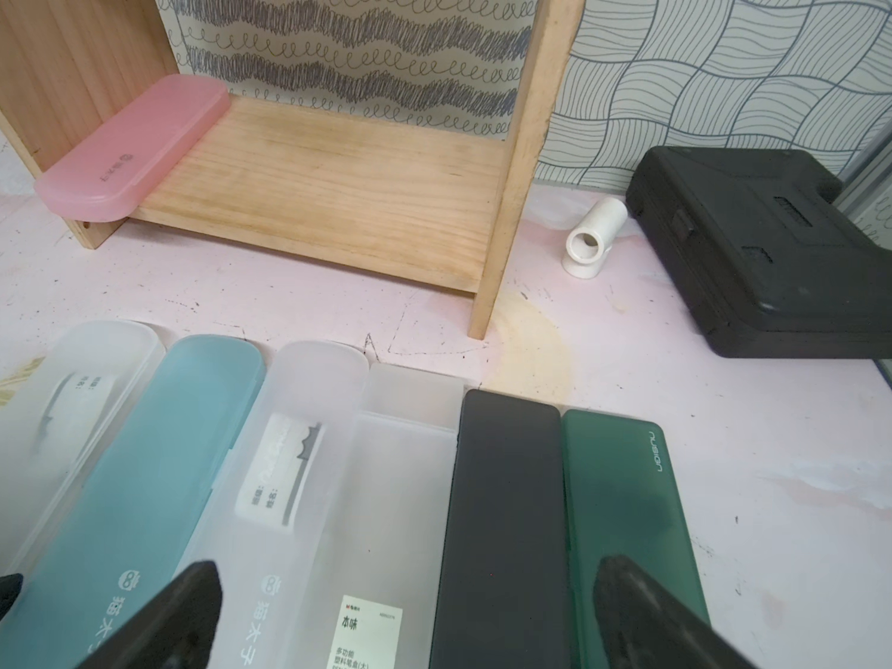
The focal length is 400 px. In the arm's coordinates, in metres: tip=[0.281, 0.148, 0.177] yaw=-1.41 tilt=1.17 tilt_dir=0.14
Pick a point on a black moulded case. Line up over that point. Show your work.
Black moulded case: pixel (766, 248)
Spot straight below the gripper: (392, 653)
Error right in the image ≈ 0.308 m
Error up in the image ≈ 0.260 m
Image right, in the arm's axes = (cos(yaw), sin(yaw)) = (cos(-1.41), sin(-1.41)) = (0.160, -0.987)
Image up, in the arm's axes = (-sin(yaw), cos(yaw)) = (0.987, 0.160)
Move = error right × image right + error up × image up = 0.308 × (0.160, -0.987) + 0.260 × (0.987, 0.160) = (0.306, -0.262) m
Target = tip + move = (0.281, 0.148) + (0.306, -0.262) = (0.587, -0.114) m
Length of the move = √(0.306² + (-0.262)²) = 0.403 m
Lined up to begin with (within 0.02 m)? 0.403 ≥ 0.02, so no
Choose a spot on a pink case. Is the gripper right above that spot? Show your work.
Pink case: pixel (127, 156)
Spot straight below the gripper: (392, 653)
Error right in the image ≈ -0.232 m
Error up in the image ≈ 0.309 m
Image right, in the arm's axes = (cos(yaw), sin(yaw)) = (cos(-1.41), sin(-1.41)) = (0.160, -0.987)
Image up, in the arm's axes = (-sin(yaw), cos(yaw)) = (0.987, 0.160)
Move = error right × image right + error up × image up = -0.232 × (0.160, -0.987) + 0.309 × (0.987, 0.160) = (0.268, 0.278) m
Target = tip + move = (0.281, 0.148) + (0.268, 0.278) = (0.549, 0.426) m
Length of the move = √(0.268² + 0.278²) = 0.386 m
Lined up (within 0.02 m)? 0.386 ≥ 0.02, so no
